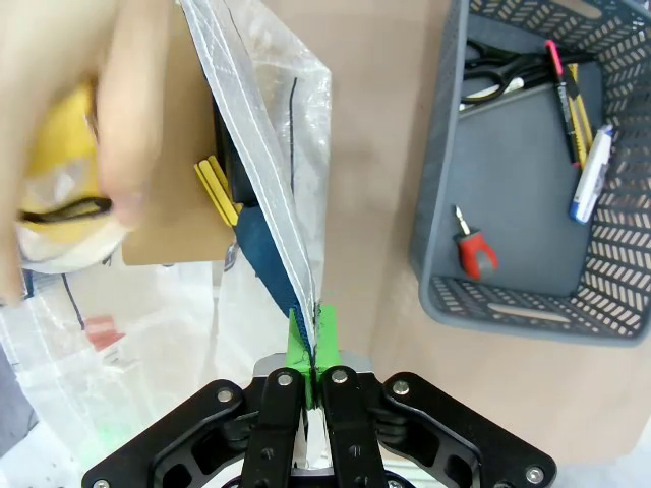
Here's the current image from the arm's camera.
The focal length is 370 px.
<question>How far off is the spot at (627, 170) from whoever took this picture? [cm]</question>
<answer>30.5cm.</answer>
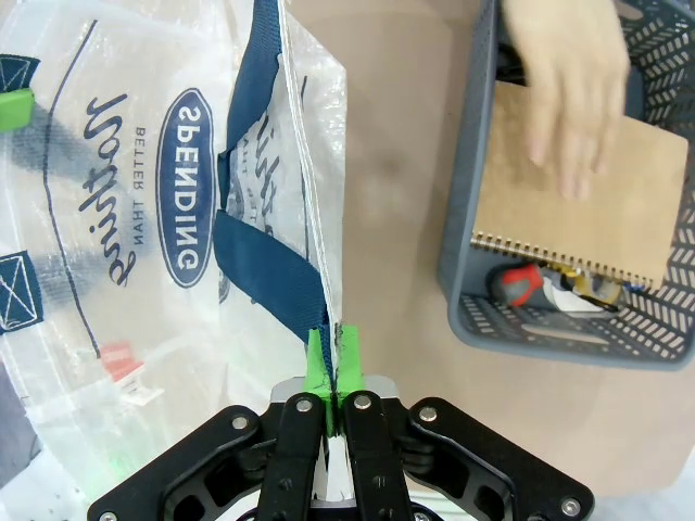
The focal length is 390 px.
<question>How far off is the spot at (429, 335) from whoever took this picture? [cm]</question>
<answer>37.6cm.</answer>
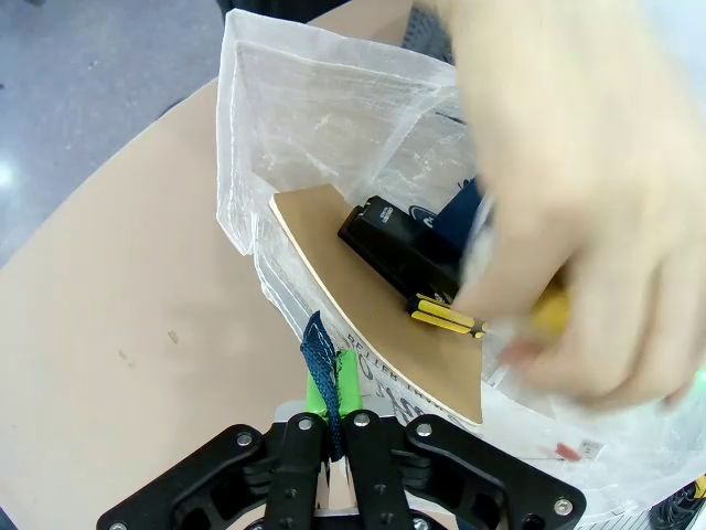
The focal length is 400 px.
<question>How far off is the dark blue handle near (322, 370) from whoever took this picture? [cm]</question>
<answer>12.7cm.</answer>
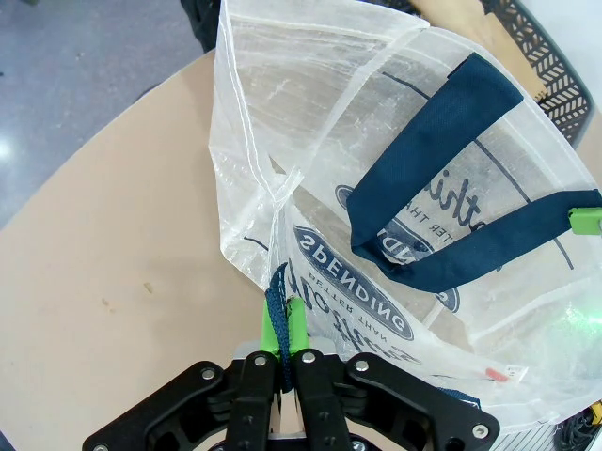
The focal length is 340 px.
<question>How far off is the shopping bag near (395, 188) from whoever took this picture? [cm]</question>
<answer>22.2cm.</answer>
